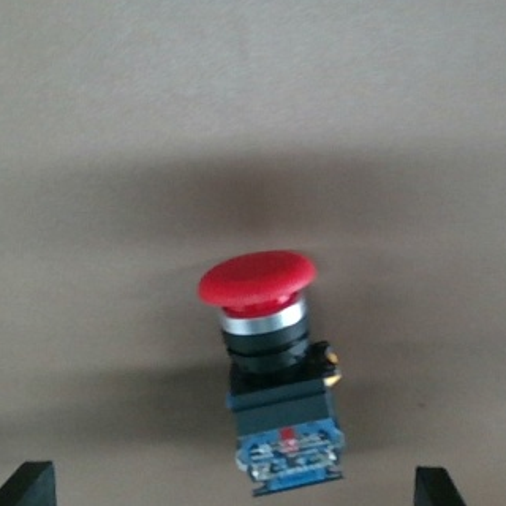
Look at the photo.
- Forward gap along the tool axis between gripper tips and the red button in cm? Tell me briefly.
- Roughly 3.8 centimeters.
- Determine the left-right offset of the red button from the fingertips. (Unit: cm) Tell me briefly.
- Something like 0.5 centimeters right.
